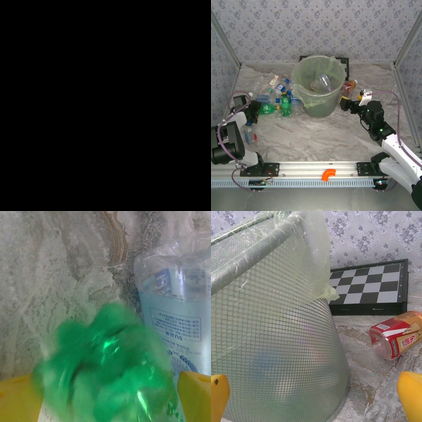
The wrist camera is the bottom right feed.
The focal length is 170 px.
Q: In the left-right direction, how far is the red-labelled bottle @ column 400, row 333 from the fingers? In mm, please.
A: right: 147 millimeters
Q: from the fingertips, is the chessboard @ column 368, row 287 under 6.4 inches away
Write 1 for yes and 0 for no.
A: 0
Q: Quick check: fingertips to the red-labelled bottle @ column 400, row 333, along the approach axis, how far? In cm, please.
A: approx. 17.4 centimeters
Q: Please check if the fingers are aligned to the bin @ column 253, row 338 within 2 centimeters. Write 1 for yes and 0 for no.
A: 0
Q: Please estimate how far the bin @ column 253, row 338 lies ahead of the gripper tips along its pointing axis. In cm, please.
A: approx. 4.1 centimeters
